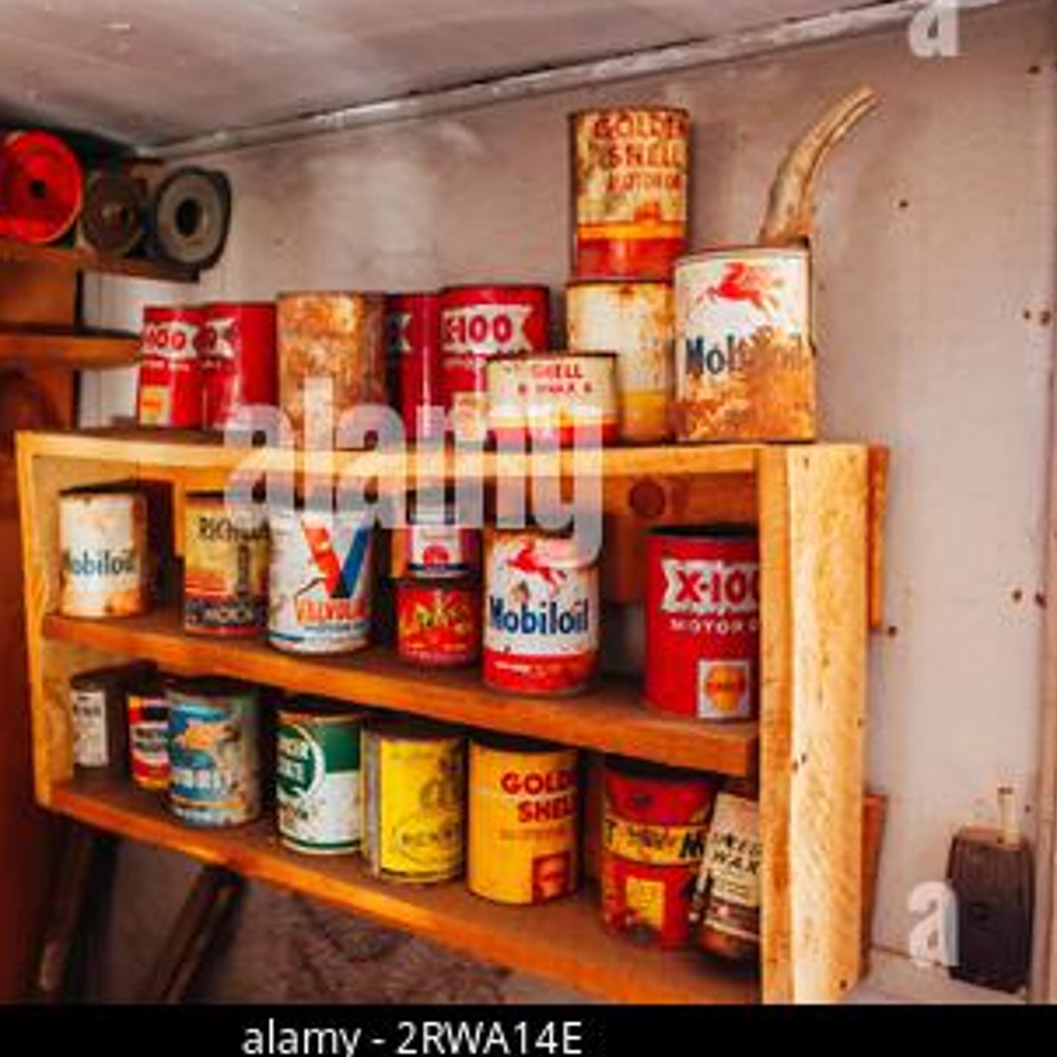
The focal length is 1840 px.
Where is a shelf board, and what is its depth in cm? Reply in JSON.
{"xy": [428, 694], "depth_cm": 159.2}
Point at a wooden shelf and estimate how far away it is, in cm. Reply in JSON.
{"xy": [435, 911], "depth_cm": 161.0}
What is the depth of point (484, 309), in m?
1.605
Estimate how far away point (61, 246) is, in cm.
202.6
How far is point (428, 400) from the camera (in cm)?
165.7
